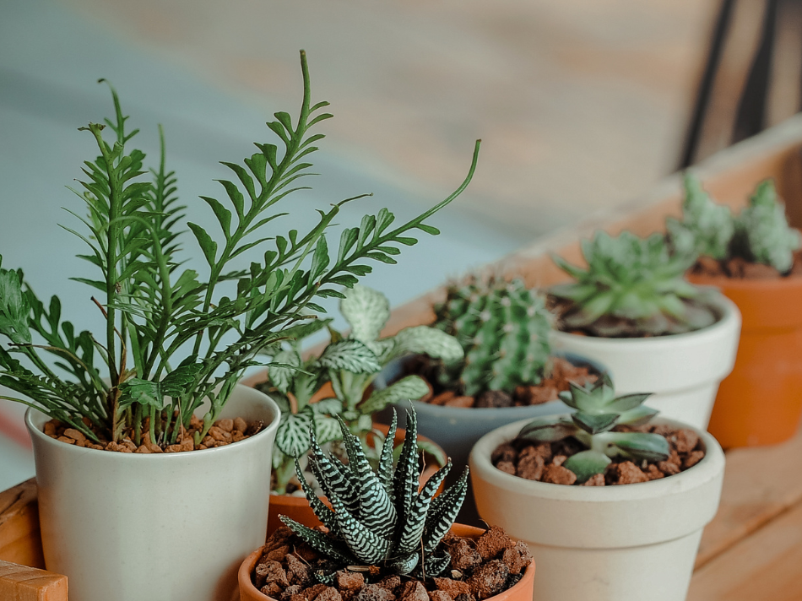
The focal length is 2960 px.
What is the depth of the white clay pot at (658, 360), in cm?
121.5
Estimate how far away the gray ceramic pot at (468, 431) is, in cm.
115.5
